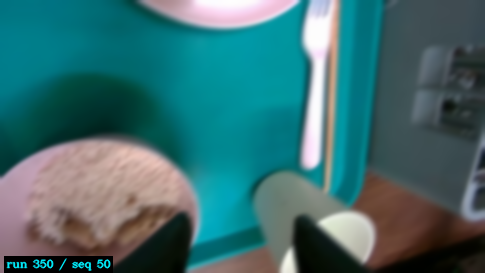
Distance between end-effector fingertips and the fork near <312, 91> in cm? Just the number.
15.0

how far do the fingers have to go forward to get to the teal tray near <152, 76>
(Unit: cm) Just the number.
10.8

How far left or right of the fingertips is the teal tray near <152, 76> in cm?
6.5 to the left

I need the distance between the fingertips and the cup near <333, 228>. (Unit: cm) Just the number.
12.7

